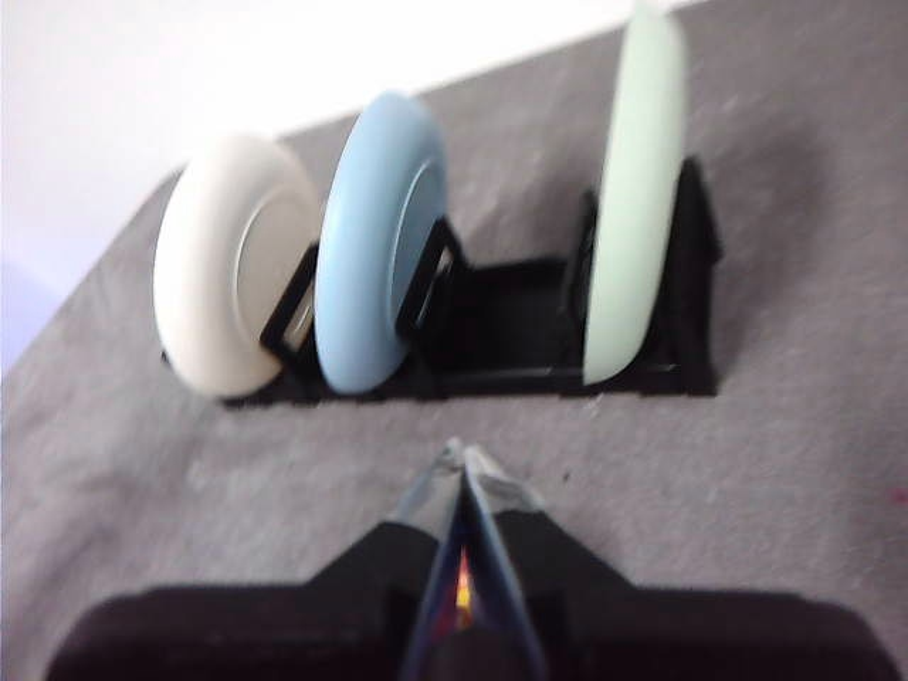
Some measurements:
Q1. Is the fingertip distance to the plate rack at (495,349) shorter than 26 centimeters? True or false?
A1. False

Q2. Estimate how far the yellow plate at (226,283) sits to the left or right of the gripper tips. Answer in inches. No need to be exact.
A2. Left 6 inches

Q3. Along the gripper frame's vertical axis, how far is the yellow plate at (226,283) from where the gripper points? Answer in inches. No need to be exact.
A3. Down 2 inches

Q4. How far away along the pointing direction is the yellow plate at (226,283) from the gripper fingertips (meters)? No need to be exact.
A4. 0.29 meters

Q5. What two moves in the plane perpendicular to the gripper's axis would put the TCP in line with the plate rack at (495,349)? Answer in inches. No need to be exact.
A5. Right 1 inch; down 4 inches

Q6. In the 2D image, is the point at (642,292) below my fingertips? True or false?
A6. False

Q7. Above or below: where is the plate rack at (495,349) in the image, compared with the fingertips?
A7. Above

